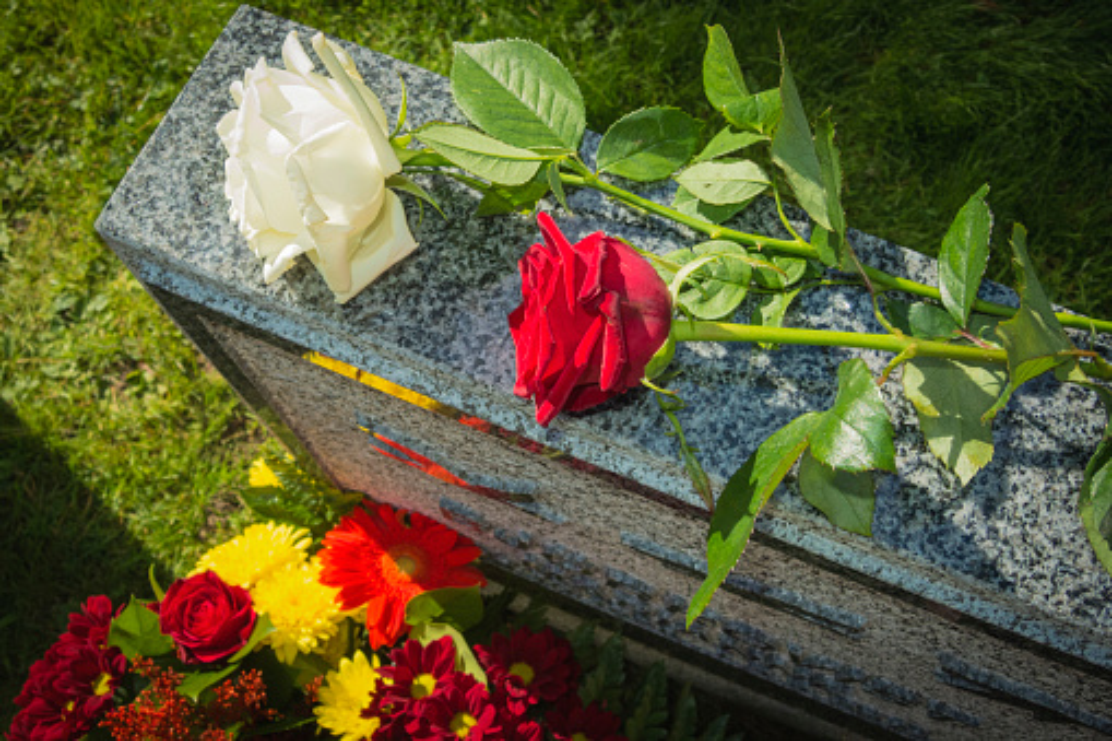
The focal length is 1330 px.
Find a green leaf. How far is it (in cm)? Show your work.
Position in the image: (748, 503)
Edge pixels: (687, 626), (805, 414)
Size in pixels = √((805 - 687)² + (626 - 414)²) = 243 px
Physical size ≈ 8.4 cm
Distance = focal length × physical size / size in pixels = 1330 × 8.4 / 243 = 46.0 cm
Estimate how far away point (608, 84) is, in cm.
92.2
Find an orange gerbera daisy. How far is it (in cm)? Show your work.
Position in the image: (394, 565)
Edge pixels: (322, 573), (479, 551)
Size in pixels = √((479 - 322)² + (573 - 551)²) = 159 px
Physical size ≈ 8.2 cm
Distance = focal length × physical size / size in pixels = 1330 × 8.2 / 159 = 68.6 cm
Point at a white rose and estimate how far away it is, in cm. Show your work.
Position in the image: (313, 169)
Edge pixels: (282, 44), (352, 293)
Size in pixels = √((352 - 282)² + (293 - 44)²) = 259 px
Physical size ≈ 9.6 cm
Distance = focal length × physical size / size in pixels = 1330 × 9.6 / 259 = 49.3 cm
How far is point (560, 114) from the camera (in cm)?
51.1
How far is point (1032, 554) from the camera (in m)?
0.503
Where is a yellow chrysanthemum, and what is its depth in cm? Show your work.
Position in the image: (256, 554)
Edge pixels: (191, 573), (311, 538)
Size in pixels = √((311 - 191)² + (573 - 538)²) = 125 px
Physical size ≈ 6.5 cm
Distance = focal length × physical size / size in pixels = 1330 × 6.5 / 125 = 69.2 cm
